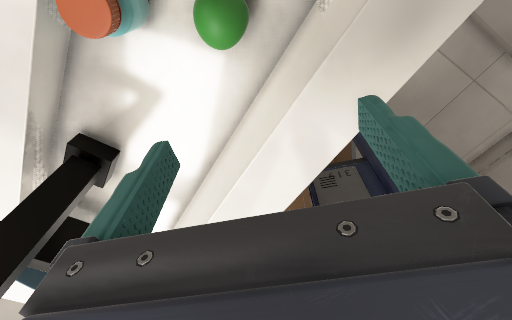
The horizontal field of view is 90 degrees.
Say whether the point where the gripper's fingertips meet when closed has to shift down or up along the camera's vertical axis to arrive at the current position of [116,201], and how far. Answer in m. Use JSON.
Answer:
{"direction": "down", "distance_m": 0.033}

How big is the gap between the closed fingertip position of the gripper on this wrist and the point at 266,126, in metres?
0.08

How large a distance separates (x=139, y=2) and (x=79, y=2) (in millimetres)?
60

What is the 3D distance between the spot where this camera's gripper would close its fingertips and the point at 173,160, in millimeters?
56

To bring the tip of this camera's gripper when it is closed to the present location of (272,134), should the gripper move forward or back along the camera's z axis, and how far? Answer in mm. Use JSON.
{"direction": "forward", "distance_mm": 55}

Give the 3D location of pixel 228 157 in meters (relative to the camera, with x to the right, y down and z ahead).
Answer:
(-0.034, -0.003, 0.317)

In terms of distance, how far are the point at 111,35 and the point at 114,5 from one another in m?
0.04

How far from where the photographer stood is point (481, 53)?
42.77 inches

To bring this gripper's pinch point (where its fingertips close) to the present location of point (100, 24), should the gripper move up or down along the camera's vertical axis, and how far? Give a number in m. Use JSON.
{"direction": "up", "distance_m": 0.099}

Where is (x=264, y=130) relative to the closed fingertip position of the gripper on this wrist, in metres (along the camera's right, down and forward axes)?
(0.004, -0.011, 0.075)

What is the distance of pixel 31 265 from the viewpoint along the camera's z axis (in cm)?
36.9

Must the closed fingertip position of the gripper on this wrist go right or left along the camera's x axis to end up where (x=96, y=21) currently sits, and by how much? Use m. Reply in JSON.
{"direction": "left", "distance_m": 0.137}

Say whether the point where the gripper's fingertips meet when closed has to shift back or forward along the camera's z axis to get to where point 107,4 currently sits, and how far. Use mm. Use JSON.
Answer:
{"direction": "forward", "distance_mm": 56}

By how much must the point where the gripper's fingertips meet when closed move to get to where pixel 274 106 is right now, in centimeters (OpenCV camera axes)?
(1.4, -3.4, 8.1)

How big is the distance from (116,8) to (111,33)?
23mm

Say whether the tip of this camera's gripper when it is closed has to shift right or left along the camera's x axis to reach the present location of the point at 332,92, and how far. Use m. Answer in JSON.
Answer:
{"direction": "right", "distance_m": 0.052}

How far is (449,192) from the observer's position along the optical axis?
59mm

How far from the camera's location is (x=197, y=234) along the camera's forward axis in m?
0.07

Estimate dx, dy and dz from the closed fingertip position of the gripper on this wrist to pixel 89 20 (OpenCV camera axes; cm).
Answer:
(-14.3, -10.2, 6.2)

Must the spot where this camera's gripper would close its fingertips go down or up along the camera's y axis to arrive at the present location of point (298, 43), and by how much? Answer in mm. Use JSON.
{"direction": "up", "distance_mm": 102}
